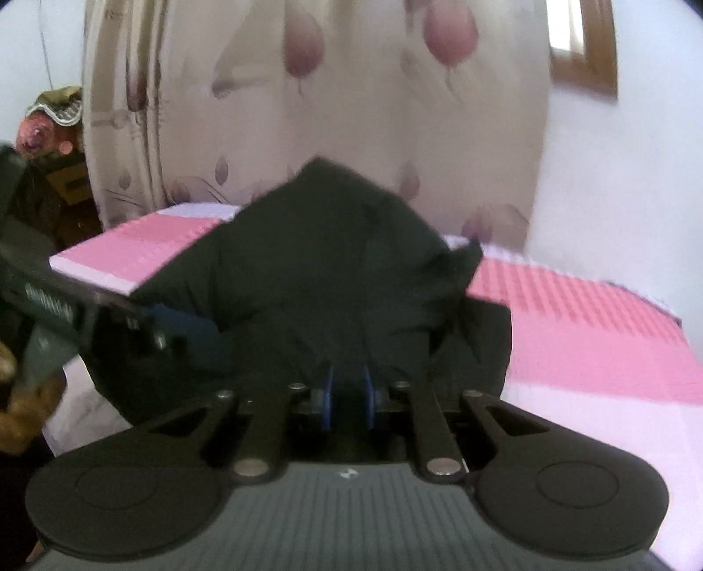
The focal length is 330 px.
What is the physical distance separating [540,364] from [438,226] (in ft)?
1.197

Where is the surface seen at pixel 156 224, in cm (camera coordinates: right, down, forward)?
(-45.7, -17.3, 65.9)

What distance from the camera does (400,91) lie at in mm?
499

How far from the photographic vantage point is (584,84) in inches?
14.12

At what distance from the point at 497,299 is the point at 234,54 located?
766 millimetres

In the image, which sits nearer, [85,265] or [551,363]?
[551,363]

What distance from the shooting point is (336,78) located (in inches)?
19.99

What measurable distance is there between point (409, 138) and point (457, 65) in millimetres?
165

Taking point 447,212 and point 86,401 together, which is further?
point 447,212

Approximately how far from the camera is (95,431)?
0.193 meters

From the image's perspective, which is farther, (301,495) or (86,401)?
(86,401)

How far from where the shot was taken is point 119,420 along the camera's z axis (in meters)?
0.209

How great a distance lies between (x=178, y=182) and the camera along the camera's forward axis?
79.4cm

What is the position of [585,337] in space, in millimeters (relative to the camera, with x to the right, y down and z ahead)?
(295, 50, 328)

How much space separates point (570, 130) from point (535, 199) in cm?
15.1

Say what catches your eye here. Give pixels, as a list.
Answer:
- cluttered shelf (48, 132)
- jacket (334, 264)

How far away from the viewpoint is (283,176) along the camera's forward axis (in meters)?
0.700

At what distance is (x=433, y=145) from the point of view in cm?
51.1
